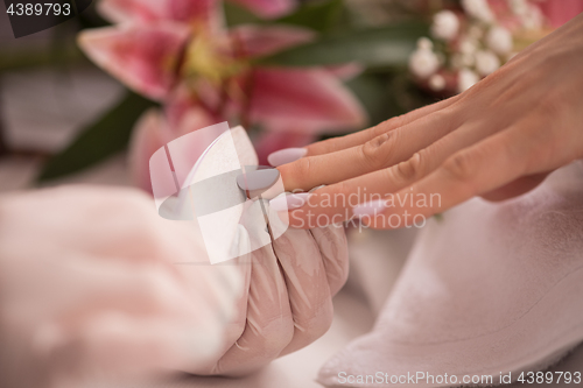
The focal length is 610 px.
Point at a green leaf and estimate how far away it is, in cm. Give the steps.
Position in the image: (356, 48)
Opposite edges: (259, 62), (426, 34)
Size in the image = √((426 − 259)² + (62 − 34)²) = 169 px
Physical size ≈ 10.7 cm
Depth = focal length × physical size ÷ size in the image = 610 × 10.7 ÷ 169 = 38.6 cm
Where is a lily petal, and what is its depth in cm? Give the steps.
Position in the image: (303, 101)
Opposite edges: (252, 92), (365, 113)
Size in the image = √((365 − 252)² + (113 − 92)²) = 115 px
Physical size ≈ 7.7 cm
Depth = focal length × physical size ÷ size in the image = 610 × 7.7 ÷ 115 = 40.8 cm
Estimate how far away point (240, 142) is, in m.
0.25
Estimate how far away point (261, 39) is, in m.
0.39
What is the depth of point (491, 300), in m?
0.28
